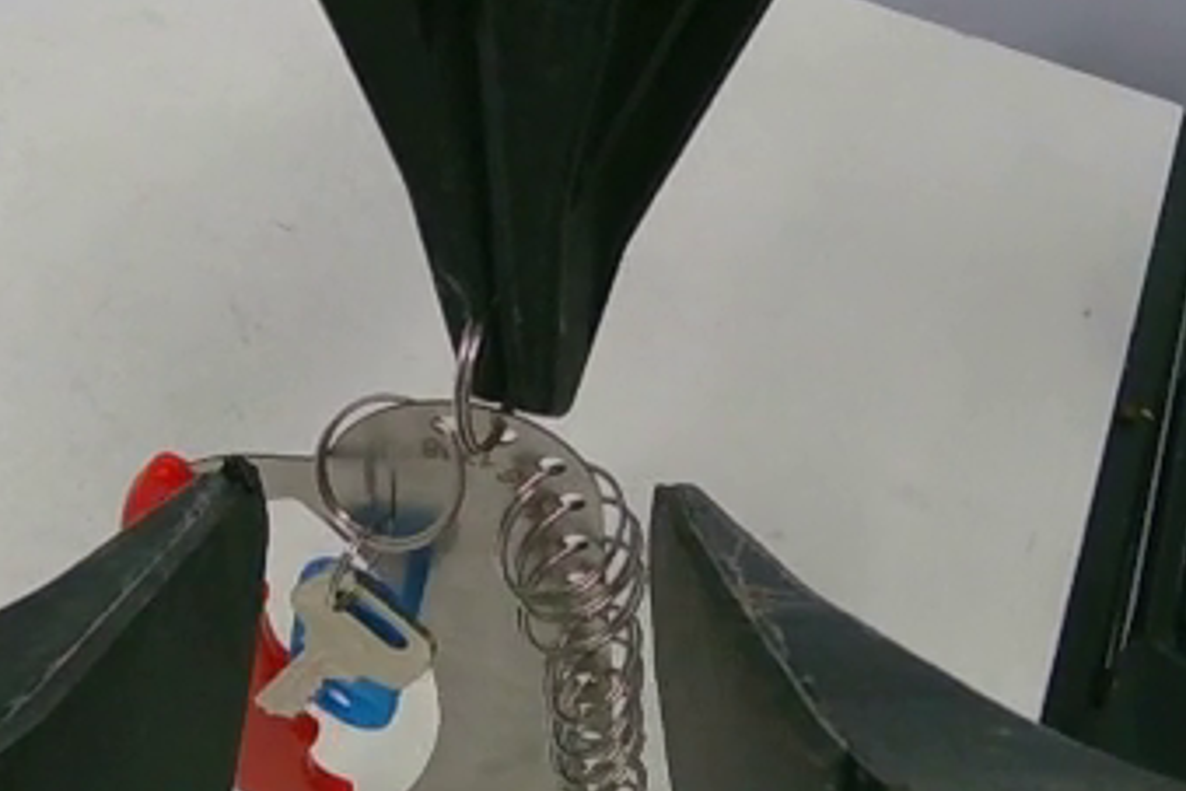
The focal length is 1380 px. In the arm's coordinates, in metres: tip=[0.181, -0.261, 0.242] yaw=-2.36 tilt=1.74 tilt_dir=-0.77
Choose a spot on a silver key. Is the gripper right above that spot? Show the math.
Silver key: at (341, 649)
Spot straight below the gripper: below the image
Gap right in the image: about -0.011 m
Gap up in the image: about 0.040 m
Image right, in the arm's axes = (cos(yaw), sin(yaw)) = (cos(-2.36), sin(-2.36)) = (-0.710, -0.704)
Image up, in the arm's axes = (-sin(yaw), cos(yaw)) = (0.704, -0.710)
Move = gap right * image right + gap up * image up = -0.011 * (-0.710, -0.704) + 0.040 * (0.704, -0.710) = (0.036, -0.021) m
Goal = tip + move = (0.181, -0.261) + (0.036, -0.021) = (0.217, -0.282) m
Distance to move = sqrt(0.036^2 + (-0.021)^2) = 0.042 m
Lined up (within 0.02 m)? 0.042 >= 0.02, so no
